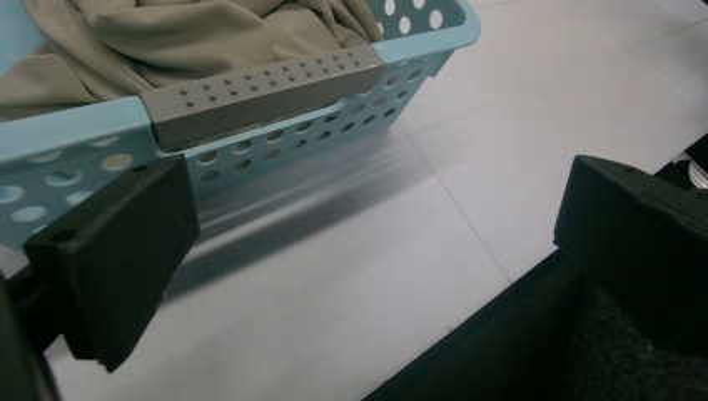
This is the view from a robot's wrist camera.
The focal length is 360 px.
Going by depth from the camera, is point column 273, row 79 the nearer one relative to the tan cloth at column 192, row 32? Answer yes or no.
yes
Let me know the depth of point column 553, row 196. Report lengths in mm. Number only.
244
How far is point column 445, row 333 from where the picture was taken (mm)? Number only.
180
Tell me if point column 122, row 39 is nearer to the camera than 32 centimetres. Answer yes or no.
yes
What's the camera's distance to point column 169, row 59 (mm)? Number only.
151
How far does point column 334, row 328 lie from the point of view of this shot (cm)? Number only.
16.6
